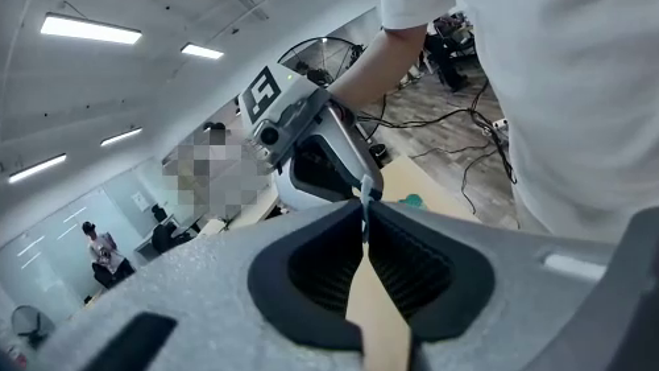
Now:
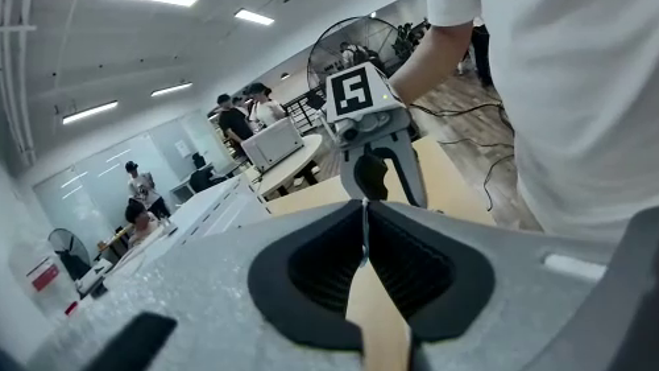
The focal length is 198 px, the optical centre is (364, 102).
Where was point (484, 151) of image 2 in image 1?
[454, 157]
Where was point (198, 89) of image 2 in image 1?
[149, 134]
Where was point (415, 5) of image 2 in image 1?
[365, 27]
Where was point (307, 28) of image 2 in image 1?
[257, 60]
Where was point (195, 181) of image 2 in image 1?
[157, 239]
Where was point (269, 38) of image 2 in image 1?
[219, 73]
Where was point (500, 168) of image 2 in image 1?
[473, 171]
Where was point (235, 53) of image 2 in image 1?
[185, 92]
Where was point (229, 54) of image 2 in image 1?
[179, 93]
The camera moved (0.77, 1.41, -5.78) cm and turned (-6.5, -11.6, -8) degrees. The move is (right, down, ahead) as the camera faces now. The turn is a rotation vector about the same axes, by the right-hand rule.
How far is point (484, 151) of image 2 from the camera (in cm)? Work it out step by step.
Match in image 1: (454, 157)
Lens distortion: too large to triangulate
Estimated depth ~ 164.4 cm
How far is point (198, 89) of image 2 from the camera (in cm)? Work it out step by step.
Match in image 1: (149, 134)
Lens distortion: too large to triangulate
Estimated depth ~ 486.8 cm
